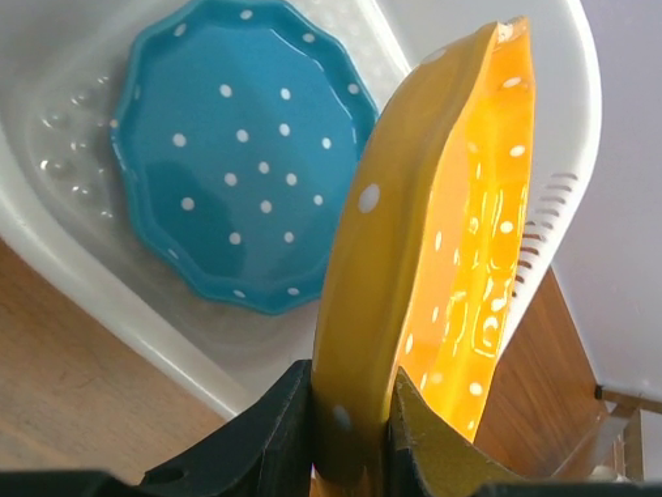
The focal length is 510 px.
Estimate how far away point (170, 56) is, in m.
0.281
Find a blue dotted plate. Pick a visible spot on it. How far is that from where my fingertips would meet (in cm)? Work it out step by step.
Where the fingertips would meet: pixel (351, 375), depth ≈ 14.8 cm
Blue dotted plate: pixel (244, 119), depth ≈ 32.0 cm
Ahead = object depth - fingertip depth = 32.0 - 14.8 = 17.2 cm
Right of the fingertips ≈ -7.7 cm
Down from the fingertips ≈ -13.2 cm
Distance = √(ahead² + right² + down²) = √(17.2² + (-7.7)² + (-13.2)²) = 23.0 cm
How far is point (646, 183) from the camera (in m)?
0.501
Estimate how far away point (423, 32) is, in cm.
39.9
